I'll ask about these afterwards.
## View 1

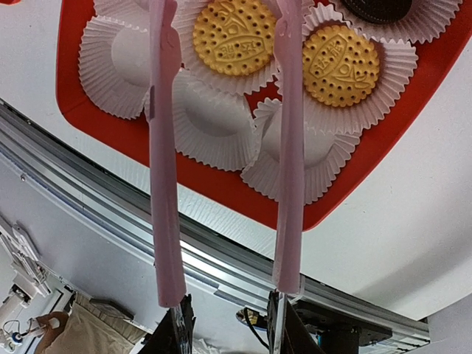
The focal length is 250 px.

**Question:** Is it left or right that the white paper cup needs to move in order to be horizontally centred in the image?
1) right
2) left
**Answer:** 1) right

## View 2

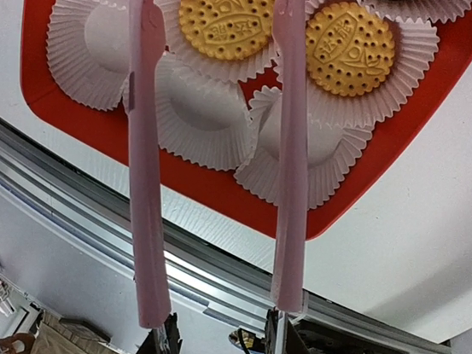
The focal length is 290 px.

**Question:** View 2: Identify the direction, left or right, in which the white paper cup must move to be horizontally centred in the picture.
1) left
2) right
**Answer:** 2) right

